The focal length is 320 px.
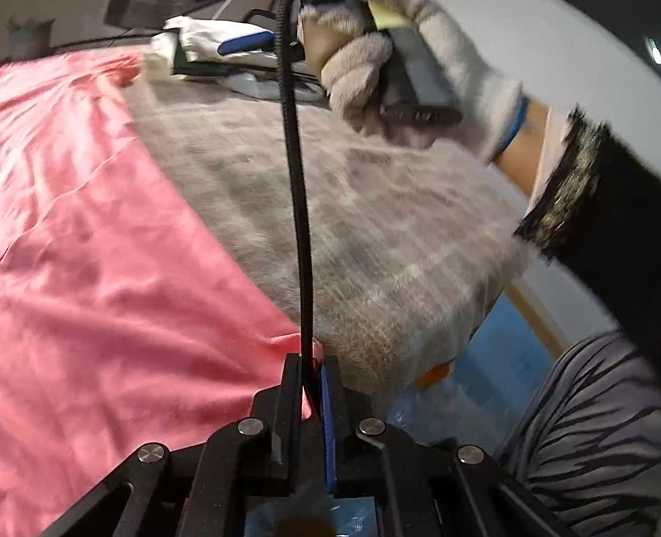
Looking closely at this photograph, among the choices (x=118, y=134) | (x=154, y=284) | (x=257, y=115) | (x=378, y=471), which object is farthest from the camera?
(x=257, y=115)

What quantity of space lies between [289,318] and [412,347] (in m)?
0.074

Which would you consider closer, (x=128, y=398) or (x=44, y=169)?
(x=128, y=398)

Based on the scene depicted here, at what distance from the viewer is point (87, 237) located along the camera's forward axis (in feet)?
0.443

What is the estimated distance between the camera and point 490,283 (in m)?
0.265

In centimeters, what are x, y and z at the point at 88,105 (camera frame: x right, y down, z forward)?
(-21.7, -15.6, 20.4)

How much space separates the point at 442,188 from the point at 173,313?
322 mm

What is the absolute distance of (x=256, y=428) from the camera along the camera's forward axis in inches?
2.88

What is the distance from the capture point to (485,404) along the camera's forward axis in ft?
1.890

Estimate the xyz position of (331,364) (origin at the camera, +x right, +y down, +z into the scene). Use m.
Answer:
(0.000, 0.034, 0.111)

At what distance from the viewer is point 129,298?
12.4 cm

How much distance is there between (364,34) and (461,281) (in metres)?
0.187

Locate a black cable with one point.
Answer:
(294, 162)

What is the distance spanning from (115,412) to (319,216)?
0.557ft

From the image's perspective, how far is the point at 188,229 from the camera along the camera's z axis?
0.522 ft

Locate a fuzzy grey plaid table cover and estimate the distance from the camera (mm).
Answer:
(359,214), 239 mm

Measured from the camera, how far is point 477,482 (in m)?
0.054

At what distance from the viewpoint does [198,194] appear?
19.0cm

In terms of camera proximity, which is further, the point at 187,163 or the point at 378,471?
the point at 187,163

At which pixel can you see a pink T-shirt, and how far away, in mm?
(64,245), 127 mm
